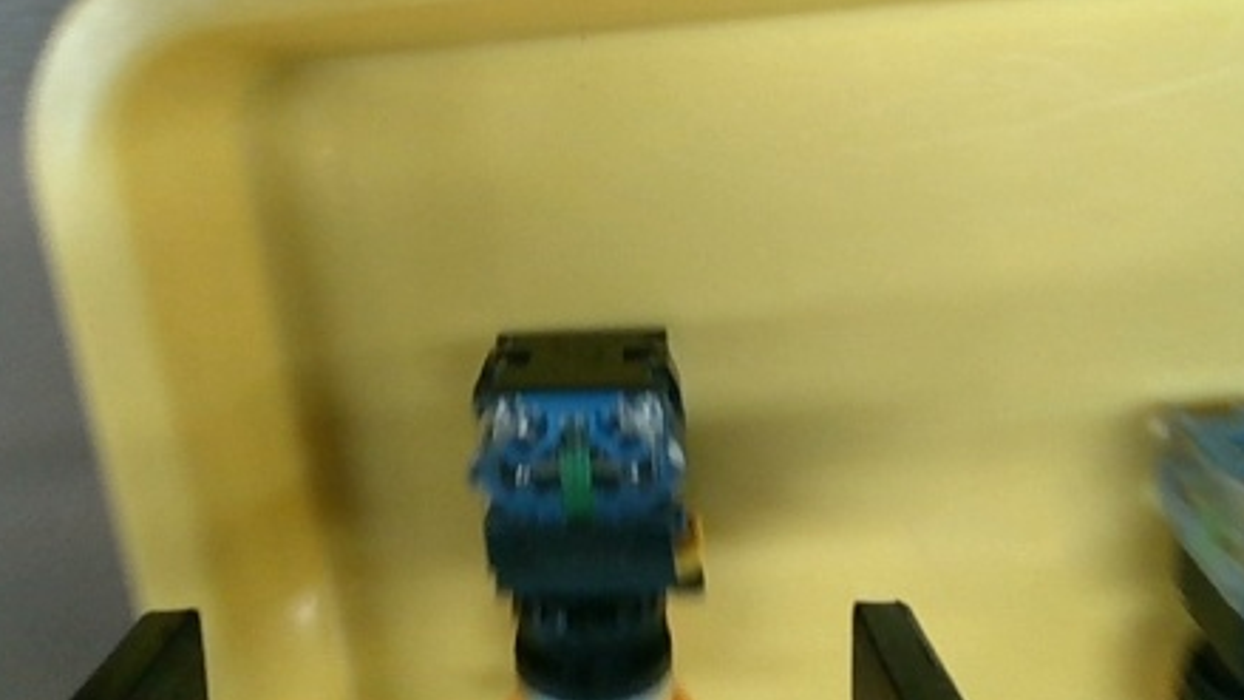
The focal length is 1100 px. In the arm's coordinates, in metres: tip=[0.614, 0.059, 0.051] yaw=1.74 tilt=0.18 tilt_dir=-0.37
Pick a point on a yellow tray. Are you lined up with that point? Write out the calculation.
Yellow tray: at (976, 157)
Spot straight below the gripper: (546, 550)
Error right in the picture: about 0.073 m
Error up in the picture: about 0.061 m
Picture right, in the arm's axes = (cos(yaw), sin(yaw)) = (cos(1.74), sin(1.74)) = (-0.168, 0.986)
Picture up, in the arm's axes = (-sin(yaw), cos(yaw)) = (-0.986, -0.168)
Move = error right * picture right + error up * picture up = 0.073 * (-0.168, 0.986) + 0.061 * (-0.986, -0.168) = (-0.072, 0.062) m
New position = tip + move = (0.614, 0.059) + (-0.072, 0.062) = (0.542, 0.121) m
Length of the move = sqrt((-0.072)^2 + 0.062^2) = 0.095 m
Lined up (within 0.02 m)? 0.095 >= 0.02, so no
